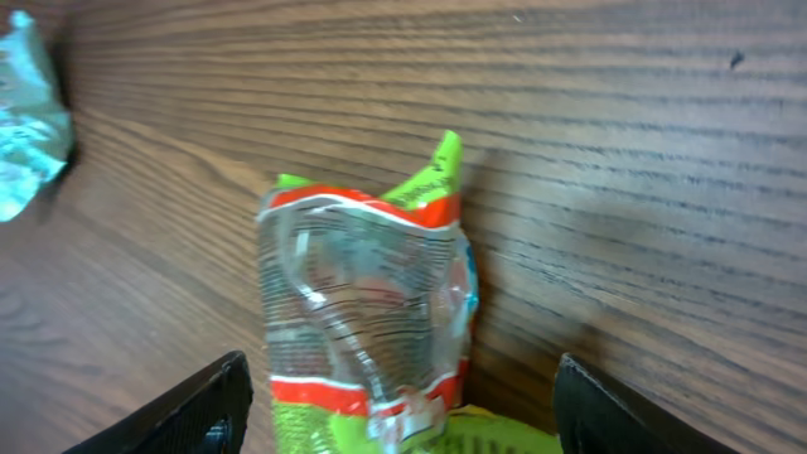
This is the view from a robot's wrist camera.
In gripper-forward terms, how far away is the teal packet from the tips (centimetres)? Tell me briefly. 20.6cm from the fingertips.
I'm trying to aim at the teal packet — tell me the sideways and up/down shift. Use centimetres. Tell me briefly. Slide 24.9cm to the left and 2.3cm up.
